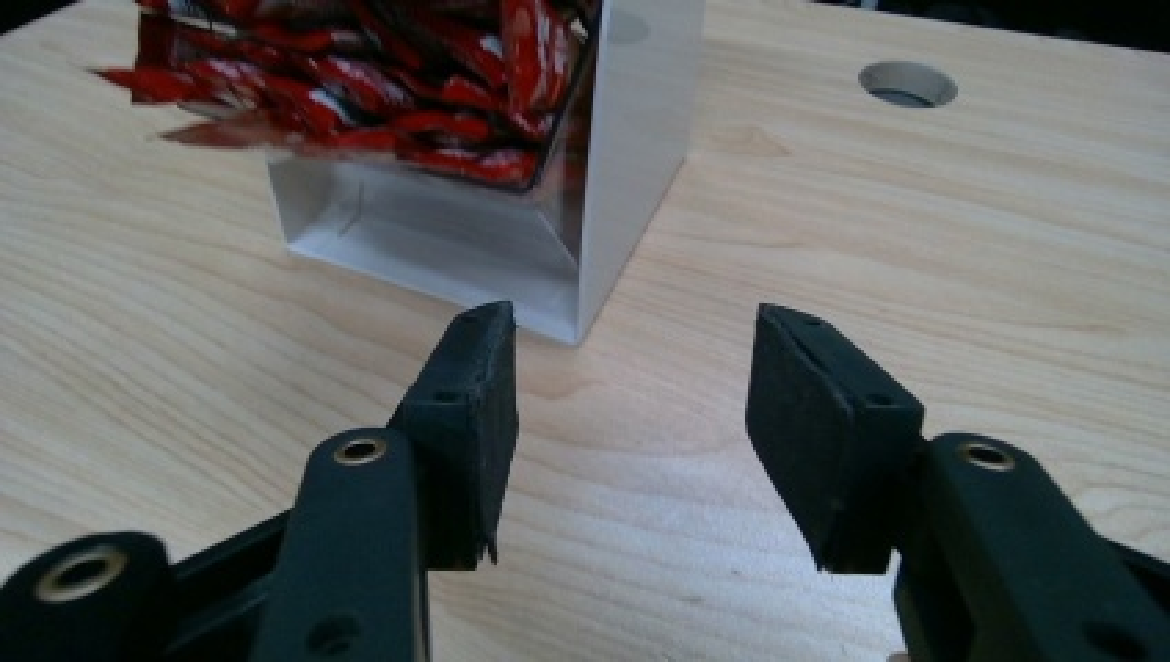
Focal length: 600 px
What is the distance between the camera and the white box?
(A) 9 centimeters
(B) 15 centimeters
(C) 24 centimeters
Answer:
(C)
